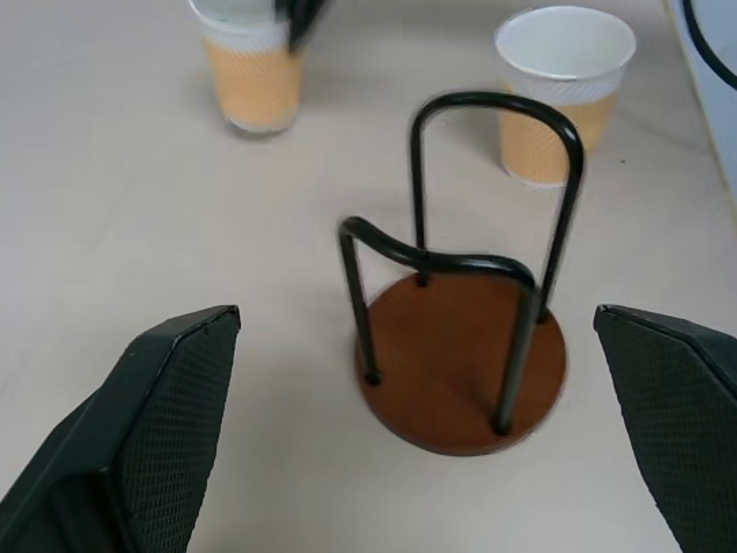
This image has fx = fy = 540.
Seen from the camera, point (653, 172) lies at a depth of 34.1 centimeters.
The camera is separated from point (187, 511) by 7.6 centimeters.
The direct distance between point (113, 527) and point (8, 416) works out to 27.7 centimeters.
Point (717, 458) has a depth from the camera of 6.9 centimeters.
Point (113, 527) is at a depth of 5.9 centimeters.
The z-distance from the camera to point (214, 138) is 40.9 centimeters.
